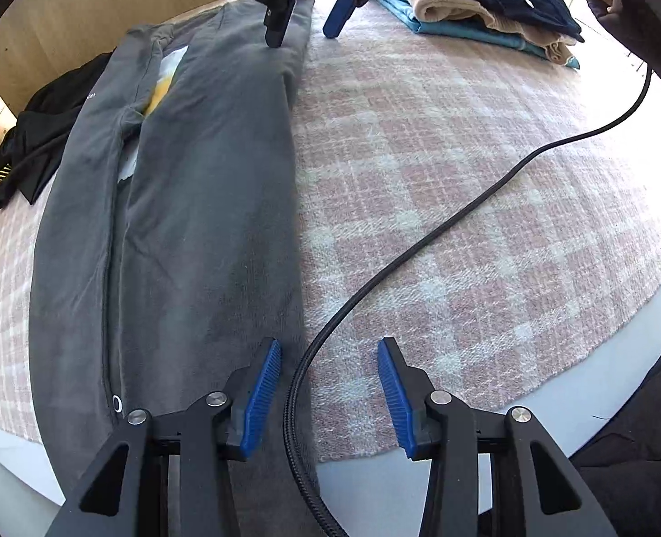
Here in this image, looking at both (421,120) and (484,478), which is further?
(421,120)

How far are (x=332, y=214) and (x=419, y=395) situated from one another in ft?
0.332

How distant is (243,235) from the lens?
5.67 inches

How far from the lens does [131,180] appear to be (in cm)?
16.4

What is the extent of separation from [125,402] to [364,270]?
0.162m

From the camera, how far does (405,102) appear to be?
173mm

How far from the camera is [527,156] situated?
157mm

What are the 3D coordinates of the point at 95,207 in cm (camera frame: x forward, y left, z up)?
(15.8, 18.5, 4.9)

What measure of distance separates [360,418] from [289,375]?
0.133ft

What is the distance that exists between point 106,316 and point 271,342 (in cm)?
12.4

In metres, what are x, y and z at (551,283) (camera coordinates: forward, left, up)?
(0.131, -0.135, -0.009)

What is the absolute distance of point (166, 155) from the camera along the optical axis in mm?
164

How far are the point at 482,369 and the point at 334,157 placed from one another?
0.146 m

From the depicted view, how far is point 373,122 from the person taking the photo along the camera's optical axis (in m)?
0.165

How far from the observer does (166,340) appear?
0.433 feet

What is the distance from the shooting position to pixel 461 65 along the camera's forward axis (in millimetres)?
190

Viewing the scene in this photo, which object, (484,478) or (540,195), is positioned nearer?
(484,478)

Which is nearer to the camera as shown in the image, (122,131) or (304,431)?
(304,431)

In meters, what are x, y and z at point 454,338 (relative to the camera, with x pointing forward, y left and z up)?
(0.129, -0.063, -0.035)

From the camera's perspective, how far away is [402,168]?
153 mm

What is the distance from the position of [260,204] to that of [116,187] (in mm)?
135
